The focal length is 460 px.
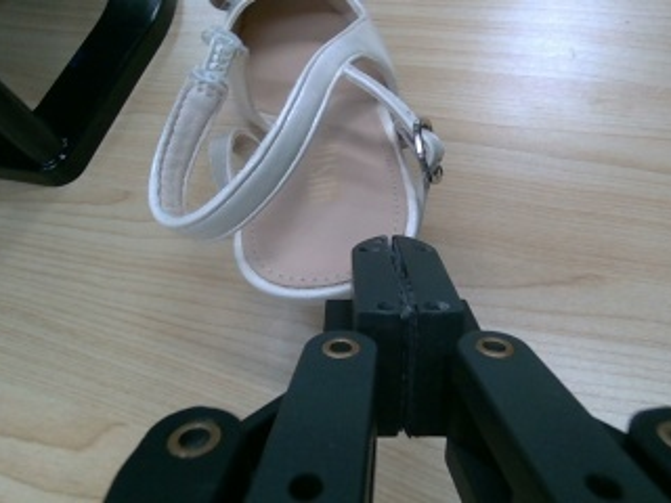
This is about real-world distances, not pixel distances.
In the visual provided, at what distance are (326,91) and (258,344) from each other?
9.8cm

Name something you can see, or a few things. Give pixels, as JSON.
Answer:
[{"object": "sandal", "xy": [296, 177]}]

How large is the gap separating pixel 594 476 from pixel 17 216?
0.266m

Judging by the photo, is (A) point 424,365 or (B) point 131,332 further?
(B) point 131,332

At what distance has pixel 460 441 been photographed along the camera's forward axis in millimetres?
77

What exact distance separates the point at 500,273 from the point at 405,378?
0.105 meters

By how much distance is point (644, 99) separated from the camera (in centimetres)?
20.0

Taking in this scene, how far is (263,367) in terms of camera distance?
0.570 ft

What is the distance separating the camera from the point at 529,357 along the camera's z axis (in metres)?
0.070

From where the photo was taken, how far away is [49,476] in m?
0.169

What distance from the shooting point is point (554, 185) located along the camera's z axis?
0.616 ft

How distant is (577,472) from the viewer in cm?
4.8

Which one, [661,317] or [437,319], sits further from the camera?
[661,317]

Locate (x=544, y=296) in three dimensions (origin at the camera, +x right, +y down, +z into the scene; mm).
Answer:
(78, 17, 167)

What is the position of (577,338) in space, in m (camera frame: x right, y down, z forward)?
(0.086, 0.031, 0.158)

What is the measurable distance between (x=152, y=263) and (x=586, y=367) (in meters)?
0.179

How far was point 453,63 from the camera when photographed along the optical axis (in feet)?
0.754
